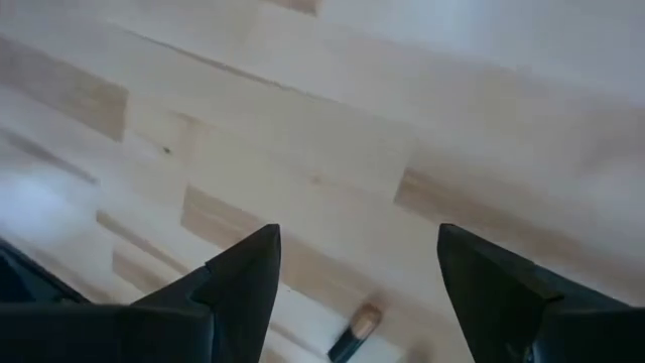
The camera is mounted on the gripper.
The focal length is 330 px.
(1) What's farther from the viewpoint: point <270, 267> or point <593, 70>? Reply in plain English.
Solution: Comparing point <270, 267> with point <593, 70>, the object at greater depth is point <593, 70>.
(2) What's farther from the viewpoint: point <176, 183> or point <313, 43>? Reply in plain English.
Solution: Comparing point <176, 183> with point <313, 43>, the object at greater depth is point <176, 183>.
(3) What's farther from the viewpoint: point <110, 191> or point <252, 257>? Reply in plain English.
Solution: Comparing point <110, 191> with point <252, 257>, the object at greater depth is point <110, 191>.
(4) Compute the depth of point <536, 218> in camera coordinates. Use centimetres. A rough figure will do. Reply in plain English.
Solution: The photo places point <536, 218> at a depth of 17 cm.
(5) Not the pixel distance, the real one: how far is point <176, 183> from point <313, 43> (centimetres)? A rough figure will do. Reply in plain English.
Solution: The distance separating point <176, 183> and point <313, 43> is roughly 15 cm.
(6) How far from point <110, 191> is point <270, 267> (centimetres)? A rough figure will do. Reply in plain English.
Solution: The distance from point <270, 267> to point <110, 191> is 27 cm.
